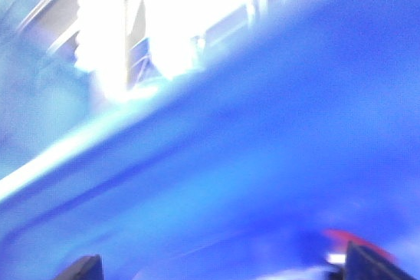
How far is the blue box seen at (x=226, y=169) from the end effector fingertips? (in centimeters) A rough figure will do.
About 12 centimeters.
